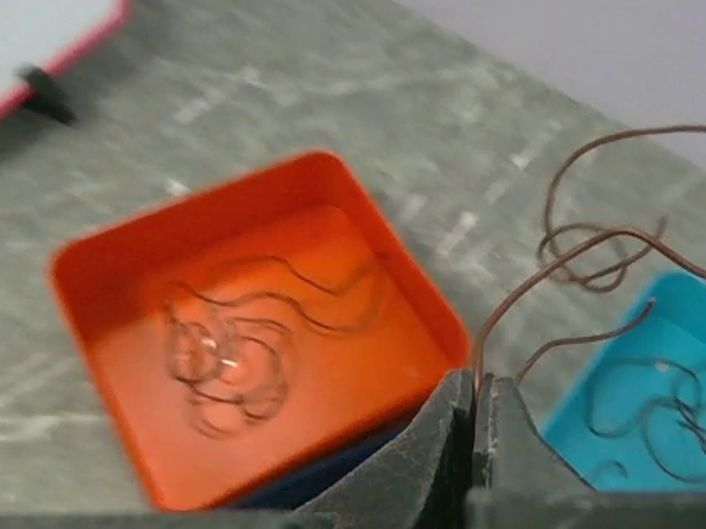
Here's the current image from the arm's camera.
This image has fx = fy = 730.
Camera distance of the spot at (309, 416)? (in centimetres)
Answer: 44.8 cm.
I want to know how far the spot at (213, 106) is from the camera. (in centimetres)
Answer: 60.1 cm.
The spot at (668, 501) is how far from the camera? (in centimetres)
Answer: 3.1 cm.
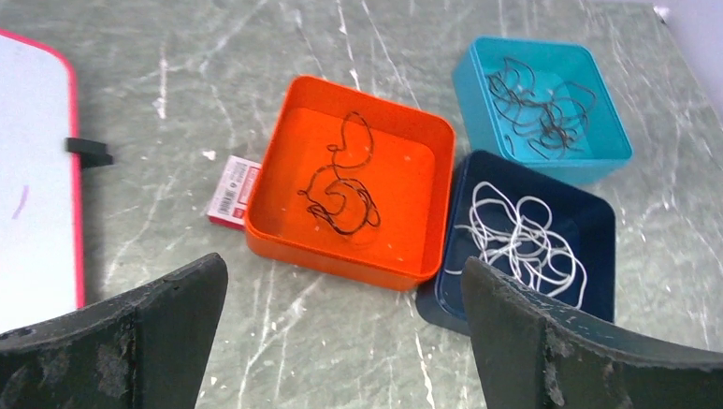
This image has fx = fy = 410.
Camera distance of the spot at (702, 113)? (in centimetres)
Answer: 65.3 cm.
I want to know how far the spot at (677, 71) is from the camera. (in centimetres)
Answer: 68.3 cm.
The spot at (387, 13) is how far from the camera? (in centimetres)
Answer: 57.3 cm.
